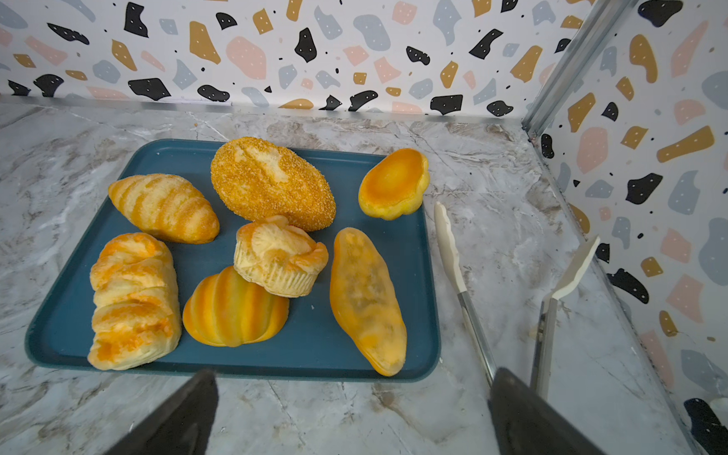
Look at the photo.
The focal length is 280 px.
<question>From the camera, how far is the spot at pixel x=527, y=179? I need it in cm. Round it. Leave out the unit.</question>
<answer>43</answer>
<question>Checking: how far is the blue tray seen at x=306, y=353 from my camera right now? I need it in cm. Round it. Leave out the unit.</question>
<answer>27</answer>
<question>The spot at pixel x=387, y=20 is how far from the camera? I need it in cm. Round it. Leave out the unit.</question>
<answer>39</answer>
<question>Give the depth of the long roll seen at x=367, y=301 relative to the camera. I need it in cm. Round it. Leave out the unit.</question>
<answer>26</answer>
